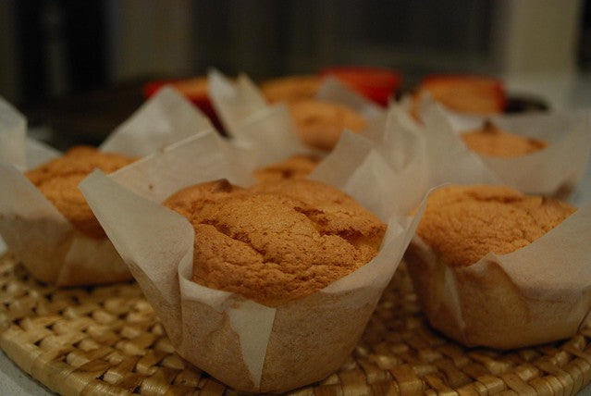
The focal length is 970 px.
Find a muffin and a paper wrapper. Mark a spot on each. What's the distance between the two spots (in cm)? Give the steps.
Muffin: at (277, 237), depth ~ 31.7 cm
Paper wrapper: at (225, 314), depth ~ 30.7 cm
Offset across the image ~ 2.9 cm
Depth offset = 31.7 - 30.7 = 1.0 cm
Total distance = sqrt(offset across the image**2 + depth offset**2) = sqrt(2.9**2 + 1.0**2) = 3.1 cm
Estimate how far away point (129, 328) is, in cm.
36.0
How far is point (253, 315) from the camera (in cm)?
30.5
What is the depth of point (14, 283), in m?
0.391
